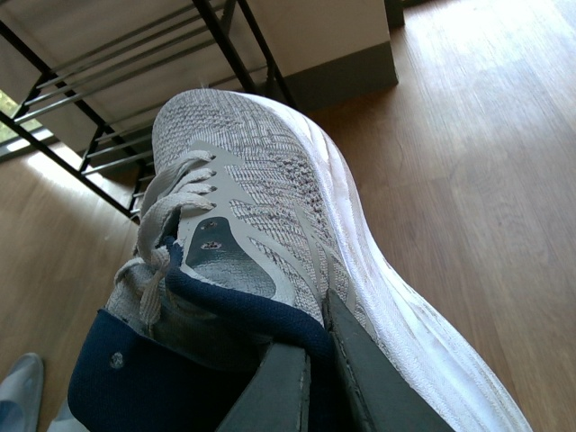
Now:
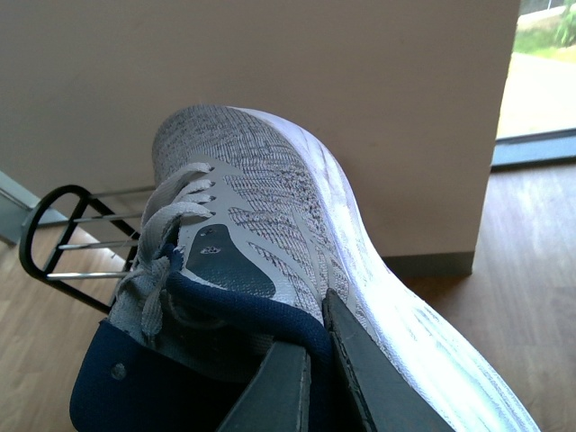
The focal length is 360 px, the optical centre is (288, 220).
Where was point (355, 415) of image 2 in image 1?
on the gripper
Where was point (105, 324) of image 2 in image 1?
on the gripper
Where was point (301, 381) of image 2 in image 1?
on the gripper
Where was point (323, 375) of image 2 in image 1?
on the gripper
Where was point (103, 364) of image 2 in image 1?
on the gripper
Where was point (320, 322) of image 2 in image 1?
on the gripper
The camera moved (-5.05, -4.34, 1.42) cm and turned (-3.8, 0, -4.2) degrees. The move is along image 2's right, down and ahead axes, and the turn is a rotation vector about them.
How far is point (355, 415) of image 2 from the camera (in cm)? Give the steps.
Match in image 1: it moves with the camera, so can't triangulate
Estimated depth ≈ 6.5 cm
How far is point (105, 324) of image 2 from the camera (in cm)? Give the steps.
Match in image 1: it moves with the camera, so can't triangulate
Estimated depth ≈ 12.3 cm
